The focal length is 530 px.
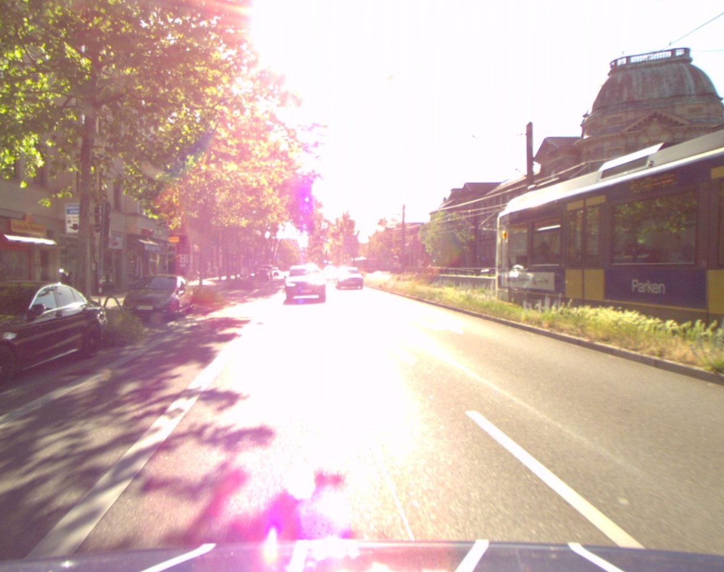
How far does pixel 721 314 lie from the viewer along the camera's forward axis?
26.7 feet

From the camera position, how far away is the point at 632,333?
9.13 meters

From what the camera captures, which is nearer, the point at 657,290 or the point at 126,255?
the point at 657,290

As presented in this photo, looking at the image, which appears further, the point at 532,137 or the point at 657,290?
the point at 532,137

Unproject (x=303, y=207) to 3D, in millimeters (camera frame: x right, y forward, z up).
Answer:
(-7982, 67373, 10036)

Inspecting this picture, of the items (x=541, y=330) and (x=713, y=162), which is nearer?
(x=713, y=162)

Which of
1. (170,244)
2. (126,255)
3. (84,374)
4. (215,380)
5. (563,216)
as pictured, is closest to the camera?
(215,380)

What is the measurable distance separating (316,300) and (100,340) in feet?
48.4

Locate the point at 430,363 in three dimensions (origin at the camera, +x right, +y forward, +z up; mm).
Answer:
(1023, 8691, -1236)

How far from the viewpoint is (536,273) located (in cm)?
1411

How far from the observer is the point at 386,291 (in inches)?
1135

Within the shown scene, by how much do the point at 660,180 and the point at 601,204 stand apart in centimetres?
173

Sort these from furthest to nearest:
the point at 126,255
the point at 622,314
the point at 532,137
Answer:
the point at 126,255 → the point at 532,137 → the point at 622,314

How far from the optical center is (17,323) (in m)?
7.20

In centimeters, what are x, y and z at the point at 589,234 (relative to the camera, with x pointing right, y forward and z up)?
(458, 1157, 108)

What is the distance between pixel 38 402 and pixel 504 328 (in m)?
9.63

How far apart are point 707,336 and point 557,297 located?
16.6 ft

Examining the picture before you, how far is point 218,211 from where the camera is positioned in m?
26.4

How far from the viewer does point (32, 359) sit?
739cm

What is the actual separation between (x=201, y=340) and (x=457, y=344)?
19.6 ft

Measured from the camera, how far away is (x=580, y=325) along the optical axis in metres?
10.6

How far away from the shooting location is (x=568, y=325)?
11.0 meters

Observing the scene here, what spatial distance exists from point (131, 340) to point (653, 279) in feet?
34.0
